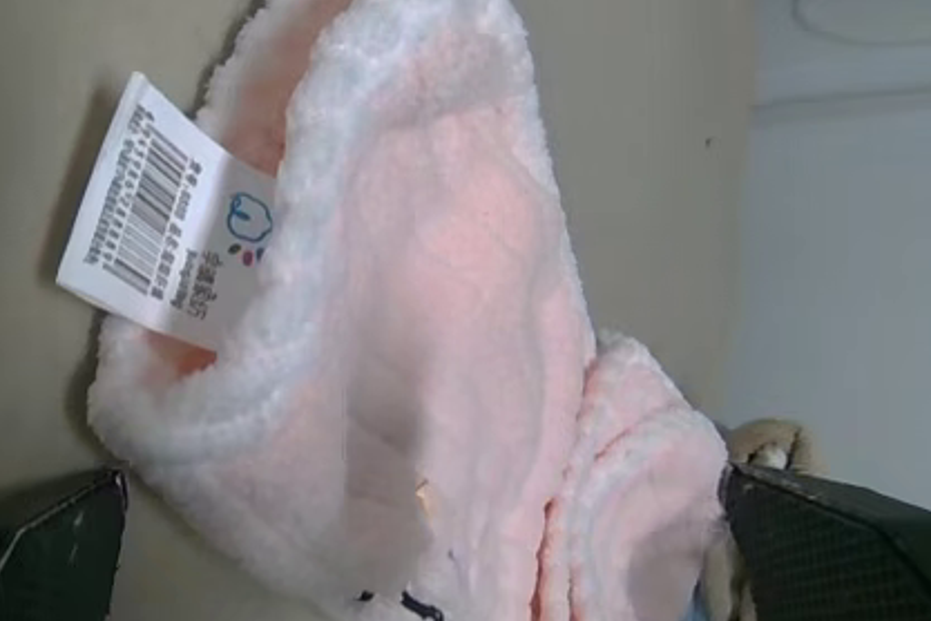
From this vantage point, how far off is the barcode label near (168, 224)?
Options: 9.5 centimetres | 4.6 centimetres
9.5 centimetres
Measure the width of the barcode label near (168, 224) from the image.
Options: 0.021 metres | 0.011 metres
0.021 metres
